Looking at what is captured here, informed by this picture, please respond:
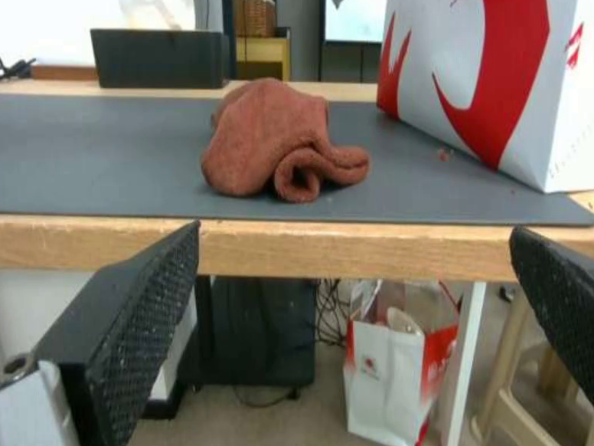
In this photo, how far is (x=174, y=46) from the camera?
2.275ft

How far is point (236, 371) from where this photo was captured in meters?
1.199

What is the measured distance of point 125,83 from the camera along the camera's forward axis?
72.4 centimetres

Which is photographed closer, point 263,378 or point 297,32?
point 263,378

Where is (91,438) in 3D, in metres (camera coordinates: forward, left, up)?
(0.076, 0.041, -0.032)

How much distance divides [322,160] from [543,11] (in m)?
0.175

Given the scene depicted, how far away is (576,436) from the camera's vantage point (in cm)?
102.2

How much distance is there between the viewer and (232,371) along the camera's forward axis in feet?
3.940

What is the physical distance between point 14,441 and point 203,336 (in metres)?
1.237

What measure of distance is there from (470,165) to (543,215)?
9.0cm

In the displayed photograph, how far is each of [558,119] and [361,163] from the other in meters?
0.139

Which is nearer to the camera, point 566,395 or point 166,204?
point 166,204

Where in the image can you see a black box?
[159, 57]

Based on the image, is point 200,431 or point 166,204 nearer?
point 166,204

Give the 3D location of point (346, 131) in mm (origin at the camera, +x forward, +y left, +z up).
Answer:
(428, -56, 80)

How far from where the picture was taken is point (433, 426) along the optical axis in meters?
1.071

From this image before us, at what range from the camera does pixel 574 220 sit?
22.9cm

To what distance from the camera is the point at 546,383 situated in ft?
3.730
